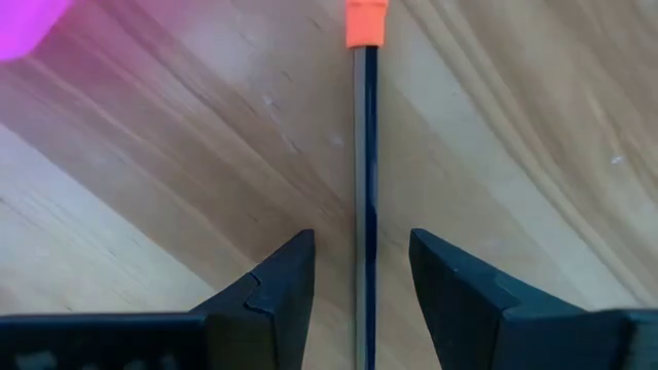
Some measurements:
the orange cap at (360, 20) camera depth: 9.5 centimeters
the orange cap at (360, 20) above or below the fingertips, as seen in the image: above
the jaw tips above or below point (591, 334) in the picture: above
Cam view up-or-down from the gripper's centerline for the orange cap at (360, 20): up
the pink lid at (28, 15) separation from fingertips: 11.5 centimeters
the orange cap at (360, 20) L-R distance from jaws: left 0.3 centimeters
